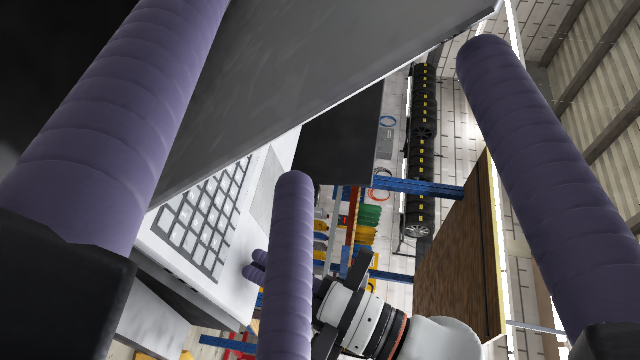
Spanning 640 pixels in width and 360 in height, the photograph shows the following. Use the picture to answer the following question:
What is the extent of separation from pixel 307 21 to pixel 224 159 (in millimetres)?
83

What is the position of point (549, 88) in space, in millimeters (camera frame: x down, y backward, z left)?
(-1934, -8226, -4850)

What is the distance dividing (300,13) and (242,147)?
3.53 inches

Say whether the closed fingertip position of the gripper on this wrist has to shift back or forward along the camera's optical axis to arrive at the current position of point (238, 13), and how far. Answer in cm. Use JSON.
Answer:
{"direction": "forward", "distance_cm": 22.2}

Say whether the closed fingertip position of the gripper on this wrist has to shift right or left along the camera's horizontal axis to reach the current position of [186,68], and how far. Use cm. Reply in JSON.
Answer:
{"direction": "left", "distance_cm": 2.7}

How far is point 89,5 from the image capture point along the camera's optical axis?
252 millimetres

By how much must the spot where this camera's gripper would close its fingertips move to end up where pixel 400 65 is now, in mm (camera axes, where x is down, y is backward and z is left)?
(-2, 13, -23)

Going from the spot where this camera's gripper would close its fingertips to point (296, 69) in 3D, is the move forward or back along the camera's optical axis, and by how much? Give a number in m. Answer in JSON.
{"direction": "forward", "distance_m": 0.039}

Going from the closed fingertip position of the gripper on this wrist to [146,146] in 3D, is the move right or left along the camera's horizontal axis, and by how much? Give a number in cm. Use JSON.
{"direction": "left", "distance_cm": 2.8}

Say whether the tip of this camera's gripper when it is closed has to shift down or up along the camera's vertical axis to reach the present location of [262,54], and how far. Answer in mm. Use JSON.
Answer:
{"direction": "up", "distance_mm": 39}

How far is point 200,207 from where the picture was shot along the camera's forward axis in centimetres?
38.7

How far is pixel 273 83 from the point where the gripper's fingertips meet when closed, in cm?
5.9

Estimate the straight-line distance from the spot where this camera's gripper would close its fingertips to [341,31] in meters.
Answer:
0.036

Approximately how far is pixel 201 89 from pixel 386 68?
0.216m

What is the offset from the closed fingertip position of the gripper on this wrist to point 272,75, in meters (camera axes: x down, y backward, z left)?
(-0.018, -0.060, 0.027)

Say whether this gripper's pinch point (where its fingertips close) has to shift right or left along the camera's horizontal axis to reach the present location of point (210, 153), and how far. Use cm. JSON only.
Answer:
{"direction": "left", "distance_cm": 6.0}

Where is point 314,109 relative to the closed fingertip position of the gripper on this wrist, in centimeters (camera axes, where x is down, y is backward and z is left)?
(0.8, -1.0, 0.5)

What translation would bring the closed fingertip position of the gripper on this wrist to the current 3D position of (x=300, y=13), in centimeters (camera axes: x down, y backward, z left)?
(-5.8, -7.9, 1.3)

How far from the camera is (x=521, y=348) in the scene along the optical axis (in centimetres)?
606.8

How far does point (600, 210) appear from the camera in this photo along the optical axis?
71 millimetres
